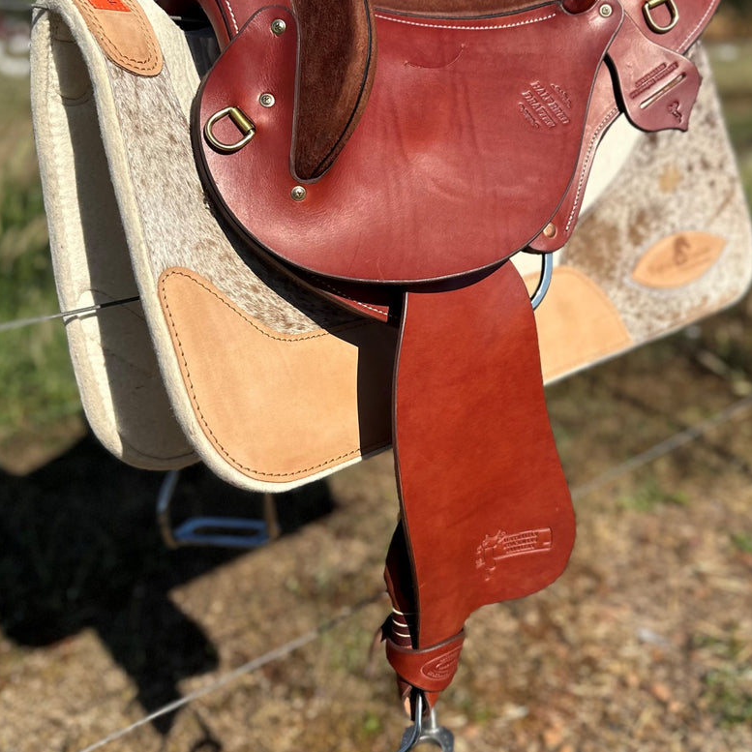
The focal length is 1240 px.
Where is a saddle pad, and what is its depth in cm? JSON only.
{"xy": [267, 327], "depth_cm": 130.4}
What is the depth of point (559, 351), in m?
1.57
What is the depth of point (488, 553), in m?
1.37
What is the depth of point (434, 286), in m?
1.30
